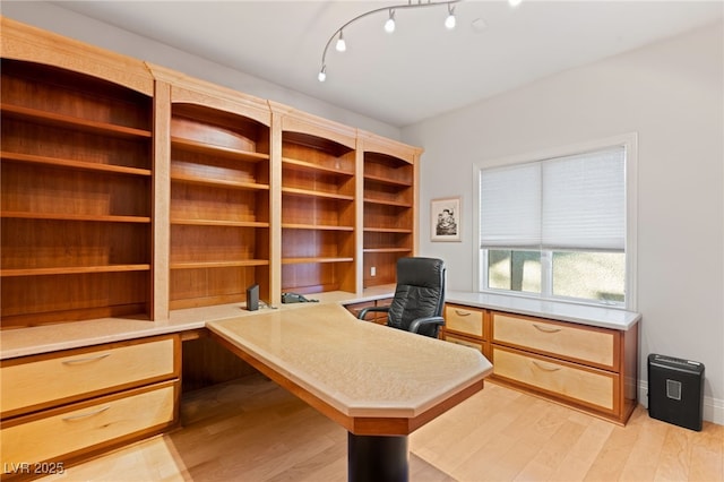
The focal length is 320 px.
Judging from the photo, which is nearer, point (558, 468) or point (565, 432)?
point (558, 468)

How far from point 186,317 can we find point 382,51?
8.63ft

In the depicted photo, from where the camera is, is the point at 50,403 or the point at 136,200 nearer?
the point at 50,403

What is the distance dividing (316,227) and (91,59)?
6.50ft

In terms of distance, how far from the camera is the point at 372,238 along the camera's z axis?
13.6 ft

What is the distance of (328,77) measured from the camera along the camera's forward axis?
10.2ft

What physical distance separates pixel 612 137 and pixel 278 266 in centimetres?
314

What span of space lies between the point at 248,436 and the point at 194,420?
49 centimetres

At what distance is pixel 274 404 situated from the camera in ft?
8.61

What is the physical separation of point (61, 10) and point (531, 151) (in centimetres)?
399

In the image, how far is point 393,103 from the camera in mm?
3729

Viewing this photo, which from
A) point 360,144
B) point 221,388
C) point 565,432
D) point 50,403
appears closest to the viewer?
point 50,403

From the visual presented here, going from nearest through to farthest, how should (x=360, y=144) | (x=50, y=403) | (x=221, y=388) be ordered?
1. (x=50, y=403)
2. (x=221, y=388)
3. (x=360, y=144)

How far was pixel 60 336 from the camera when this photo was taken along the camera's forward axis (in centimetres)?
185

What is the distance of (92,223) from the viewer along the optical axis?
2307 mm

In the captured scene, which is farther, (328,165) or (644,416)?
(328,165)

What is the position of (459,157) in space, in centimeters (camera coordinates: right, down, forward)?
(119, -101, 387)

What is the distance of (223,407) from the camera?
2545 mm

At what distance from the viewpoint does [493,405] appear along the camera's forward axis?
260cm

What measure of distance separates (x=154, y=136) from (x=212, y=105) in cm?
51

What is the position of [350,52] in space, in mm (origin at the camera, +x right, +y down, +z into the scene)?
(-101, -1595, 2695)

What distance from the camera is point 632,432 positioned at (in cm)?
221

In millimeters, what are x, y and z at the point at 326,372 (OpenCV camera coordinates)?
(-145, 538, 1299)
